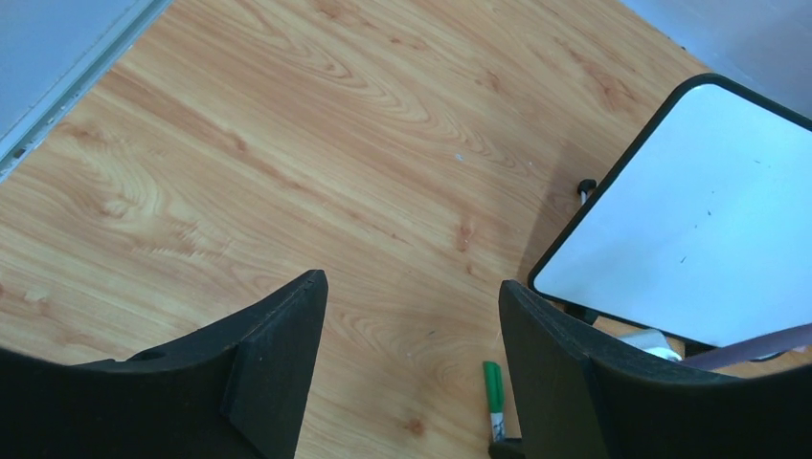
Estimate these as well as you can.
**Question:** From the point of view of a person staring straight into this camera, is the whiteboard at (681, 252) toward their left or right? Answer in JSON.
**Answer:** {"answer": "left"}

**Question:** Because of the whiteboard at (681, 252), which side of the frame is the safe lane, right or left? Answer in JSON.
**Answer:** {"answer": "left"}

